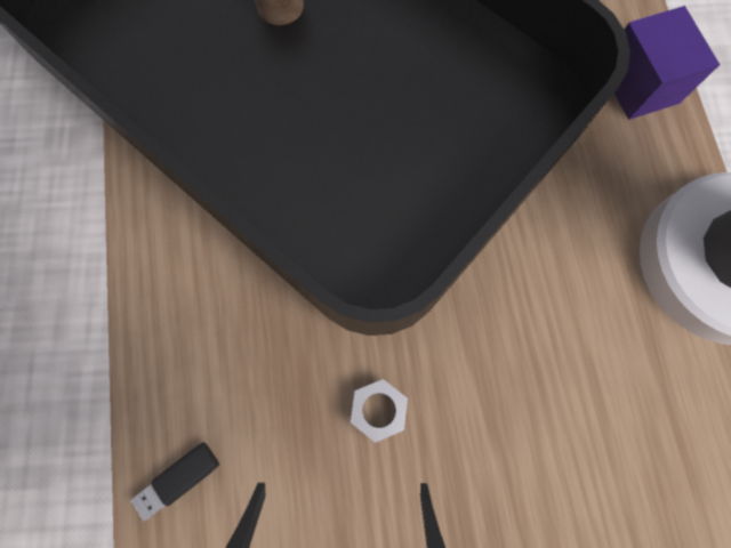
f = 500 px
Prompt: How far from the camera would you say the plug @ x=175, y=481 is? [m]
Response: 0.239

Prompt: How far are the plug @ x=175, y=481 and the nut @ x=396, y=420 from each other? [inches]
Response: 4.3

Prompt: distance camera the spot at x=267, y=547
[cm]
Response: 23.9

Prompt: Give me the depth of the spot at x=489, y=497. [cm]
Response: 24.4

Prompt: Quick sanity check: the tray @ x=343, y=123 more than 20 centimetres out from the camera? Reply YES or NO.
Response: YES

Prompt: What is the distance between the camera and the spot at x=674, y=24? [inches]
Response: 10.6

